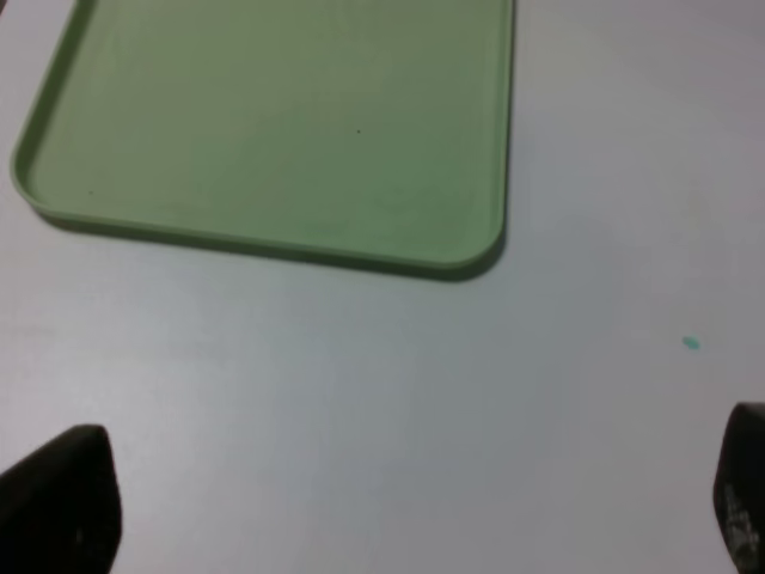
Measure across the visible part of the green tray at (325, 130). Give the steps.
Physical size ≈ 25.0 cm
Edges: (28, 122), (507, 139)
Apparent size = √((507 - 28)² + (139 - 122)²) = 479 px
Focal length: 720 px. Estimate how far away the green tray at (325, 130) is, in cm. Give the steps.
Depth = focal length · physical size / apparent size = 720 · 25.0 / 479 = 37.6 cm
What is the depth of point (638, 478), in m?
0.33
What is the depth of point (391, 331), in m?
0.35
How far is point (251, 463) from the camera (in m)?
0.31
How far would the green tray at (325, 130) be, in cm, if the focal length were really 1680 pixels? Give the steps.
Depth = focal length · physical size / apparent size = 1680 · 25.0 / 479 = 87.7 cm
